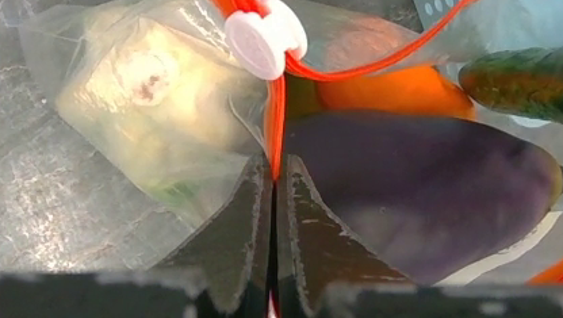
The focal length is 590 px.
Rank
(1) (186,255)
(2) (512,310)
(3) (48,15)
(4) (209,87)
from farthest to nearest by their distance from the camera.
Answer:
(3) (48,15) > (4) (209,87) > (1) (186,255) > (2) (512,310)

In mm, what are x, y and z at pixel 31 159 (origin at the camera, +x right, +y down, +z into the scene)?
(-155, -1, 365)

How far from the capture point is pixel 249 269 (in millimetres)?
82

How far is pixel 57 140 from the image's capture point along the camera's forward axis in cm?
36.7

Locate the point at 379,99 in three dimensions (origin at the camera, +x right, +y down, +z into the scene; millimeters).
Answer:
(37, -23, 219)

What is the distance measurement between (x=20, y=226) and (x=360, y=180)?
0.25 meters

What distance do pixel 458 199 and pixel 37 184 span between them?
0.27 m

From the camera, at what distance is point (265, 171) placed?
0.13 metres

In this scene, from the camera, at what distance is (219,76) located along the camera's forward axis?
0.637ft

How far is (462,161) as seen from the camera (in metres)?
0.21

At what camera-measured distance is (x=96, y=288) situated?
0.114 ft

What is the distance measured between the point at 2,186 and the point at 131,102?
0.20m

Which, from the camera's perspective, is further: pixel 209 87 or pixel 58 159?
pixel 58 159

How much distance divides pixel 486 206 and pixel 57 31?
10.94 inches

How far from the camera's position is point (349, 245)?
0.09 metres

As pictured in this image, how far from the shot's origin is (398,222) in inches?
7.72

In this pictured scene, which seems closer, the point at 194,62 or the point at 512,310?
the point at 512,310
